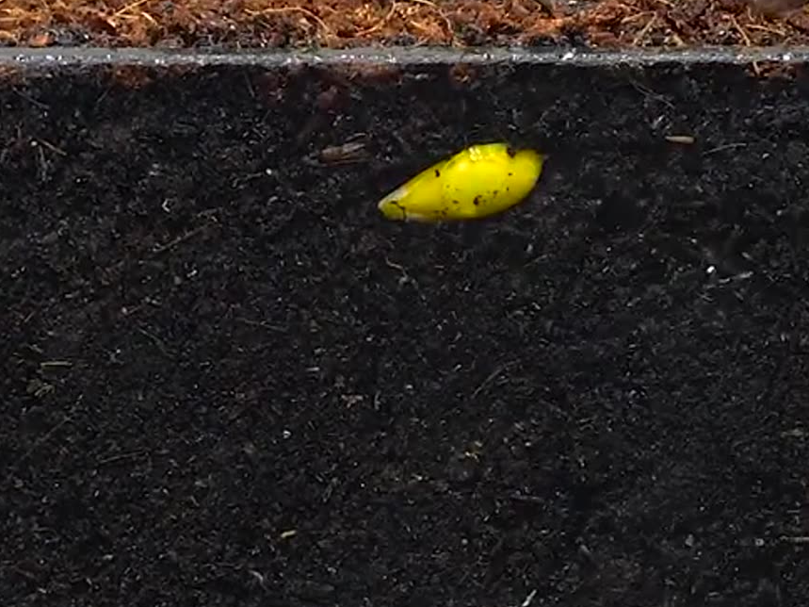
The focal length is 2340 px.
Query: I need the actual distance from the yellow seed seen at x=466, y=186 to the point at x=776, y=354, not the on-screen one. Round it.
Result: 3 centimetres
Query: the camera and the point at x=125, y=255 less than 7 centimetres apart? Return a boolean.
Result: False
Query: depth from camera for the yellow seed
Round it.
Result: 17 centimetres
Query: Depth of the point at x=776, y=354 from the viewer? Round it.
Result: 17 centimetres
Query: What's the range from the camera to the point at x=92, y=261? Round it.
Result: 17 centimetres
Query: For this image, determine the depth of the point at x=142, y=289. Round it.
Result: 17 centimetres
